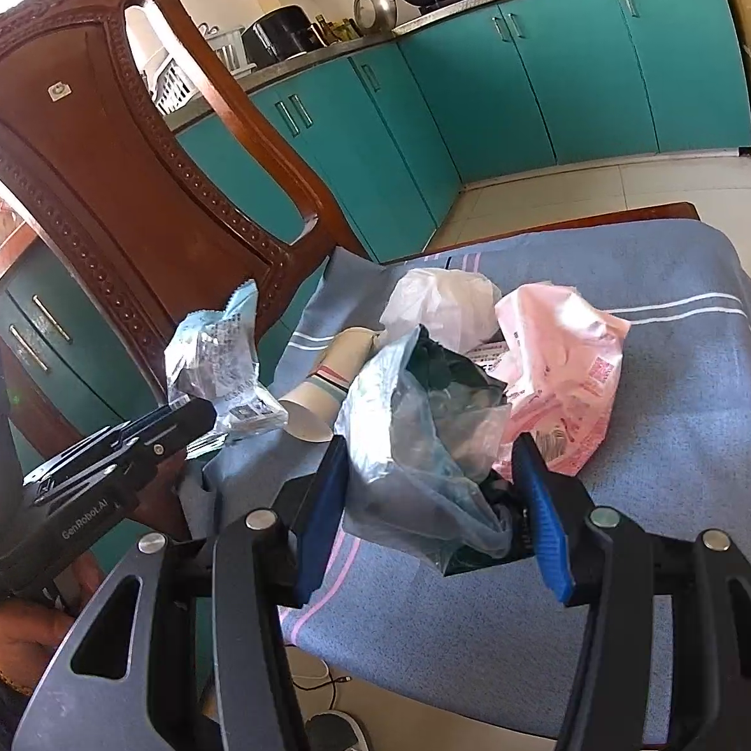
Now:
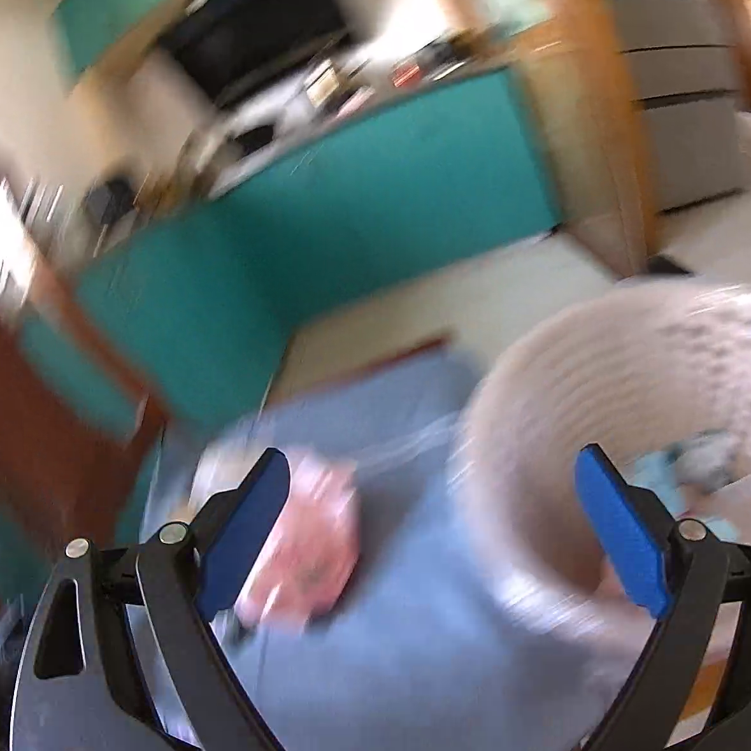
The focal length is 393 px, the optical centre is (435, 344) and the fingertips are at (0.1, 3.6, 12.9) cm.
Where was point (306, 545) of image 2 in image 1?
[568, 390]
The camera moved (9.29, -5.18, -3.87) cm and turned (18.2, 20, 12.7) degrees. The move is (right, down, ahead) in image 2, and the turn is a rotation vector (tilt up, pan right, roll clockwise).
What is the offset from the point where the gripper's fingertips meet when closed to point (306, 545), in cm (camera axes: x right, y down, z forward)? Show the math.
Match in image 1: (568, 390)
Lens distortion: too large to triangulate
Estimated depth ≈ 22.7 cm
Right of the camera ≈ -8.6 cm
Down from the camera ≈ 13.4 cm
Offset = (right, down, depth) - fingertips = (-8.6, 13.4, 22.7) - (0.1, 3.6, 12.9) = (-8.7, 9.8, 9.8) cm
Would the fingertips close on that exact spot? no
